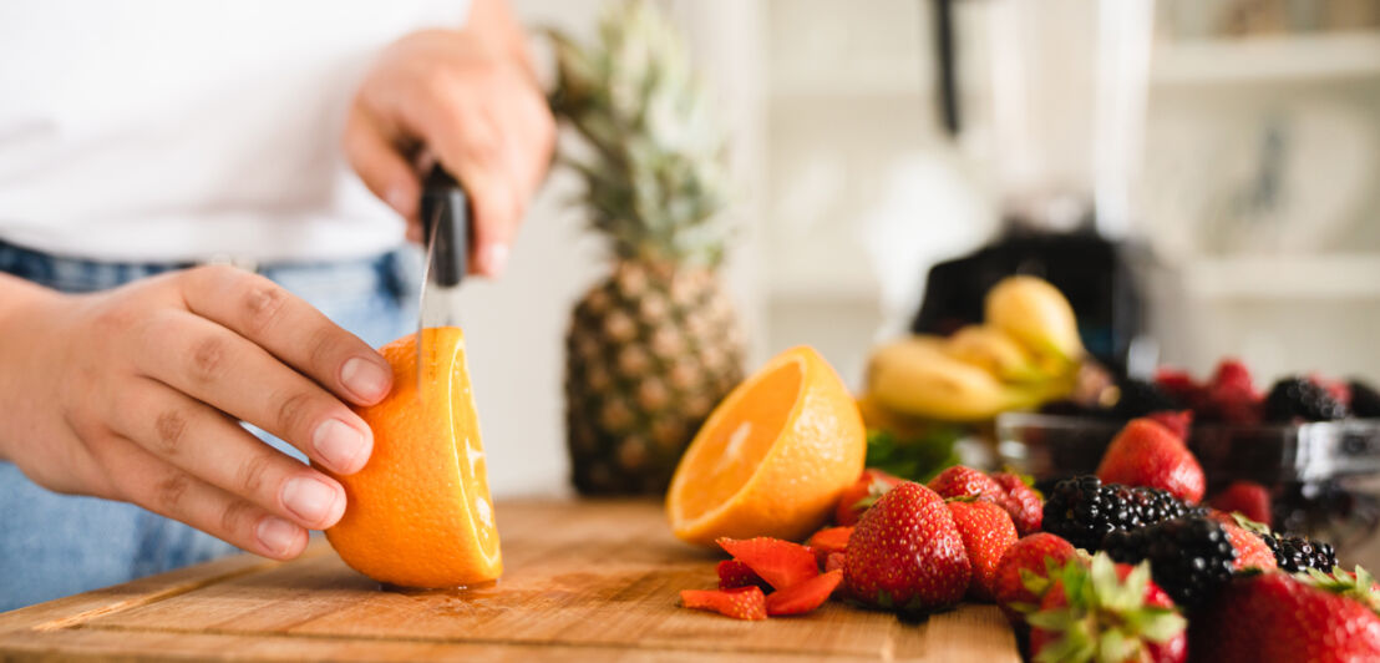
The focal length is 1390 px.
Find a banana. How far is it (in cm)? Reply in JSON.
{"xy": [942, 383], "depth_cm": 66.3}
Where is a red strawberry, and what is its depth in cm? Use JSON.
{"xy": [907, 552], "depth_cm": 36.8}
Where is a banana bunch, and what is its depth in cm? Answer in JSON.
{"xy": [982, 359], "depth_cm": 68.0}
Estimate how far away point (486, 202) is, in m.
0.532
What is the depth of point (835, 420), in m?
0.447
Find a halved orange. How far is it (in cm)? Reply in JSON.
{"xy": [421, 476], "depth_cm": 39.5}
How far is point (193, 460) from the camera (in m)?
0.405
